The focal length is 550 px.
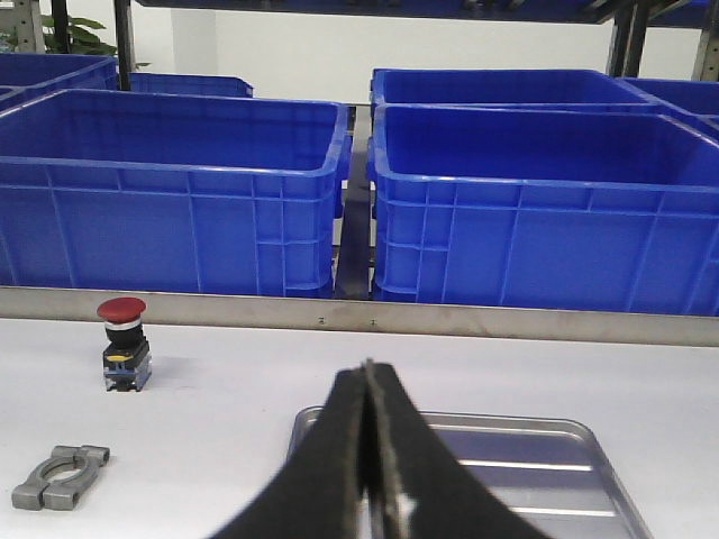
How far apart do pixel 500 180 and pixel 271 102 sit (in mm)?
403

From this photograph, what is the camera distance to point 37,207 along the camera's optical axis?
1.861 feet

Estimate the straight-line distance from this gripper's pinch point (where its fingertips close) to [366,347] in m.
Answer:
0.460

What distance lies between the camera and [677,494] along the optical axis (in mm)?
390

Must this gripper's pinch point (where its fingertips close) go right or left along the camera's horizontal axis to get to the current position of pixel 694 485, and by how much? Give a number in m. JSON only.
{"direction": "right", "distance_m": 0.240}

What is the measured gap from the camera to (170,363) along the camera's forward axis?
531 millimetres

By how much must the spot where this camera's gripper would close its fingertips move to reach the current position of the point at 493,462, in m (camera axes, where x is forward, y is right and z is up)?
(0.294, 0.098, -0.120)

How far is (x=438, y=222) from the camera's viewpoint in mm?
557

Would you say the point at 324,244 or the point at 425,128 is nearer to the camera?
the point at 324,244

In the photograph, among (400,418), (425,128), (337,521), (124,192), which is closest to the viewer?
(337,521)

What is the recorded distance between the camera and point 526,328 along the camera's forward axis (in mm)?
599

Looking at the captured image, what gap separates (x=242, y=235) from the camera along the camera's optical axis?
574mm

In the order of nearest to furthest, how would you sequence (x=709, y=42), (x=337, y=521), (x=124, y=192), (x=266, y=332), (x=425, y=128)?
1. (x=337, y=521)
2. (x=124, y=192)
3. (x=266, y=332)
4. (x=425, y=128)
5. (x=709, y=42)

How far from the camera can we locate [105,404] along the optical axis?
466mm

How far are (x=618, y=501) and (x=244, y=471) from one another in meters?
0.257

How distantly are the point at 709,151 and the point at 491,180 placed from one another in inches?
13.23

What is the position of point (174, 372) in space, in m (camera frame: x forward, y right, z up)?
(0.517, -0.169, -0.107)

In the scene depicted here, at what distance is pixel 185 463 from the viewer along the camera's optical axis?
404mm

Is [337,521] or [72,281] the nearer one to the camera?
[337,521]

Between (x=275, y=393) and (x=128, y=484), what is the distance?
0.141 meters

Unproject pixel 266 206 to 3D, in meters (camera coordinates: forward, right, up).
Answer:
(0.555, -0.090, 0.051)

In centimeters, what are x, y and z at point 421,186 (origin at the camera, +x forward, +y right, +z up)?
(53.8, 6.4, 6.8)

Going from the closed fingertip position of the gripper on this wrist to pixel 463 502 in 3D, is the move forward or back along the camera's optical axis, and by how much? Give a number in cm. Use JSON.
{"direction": "back", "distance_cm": 4.9}

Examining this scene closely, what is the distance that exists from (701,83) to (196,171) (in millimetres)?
1006

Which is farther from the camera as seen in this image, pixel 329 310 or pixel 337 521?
pixel 329 310

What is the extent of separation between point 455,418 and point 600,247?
0.245 m

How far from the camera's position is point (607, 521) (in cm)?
36.1
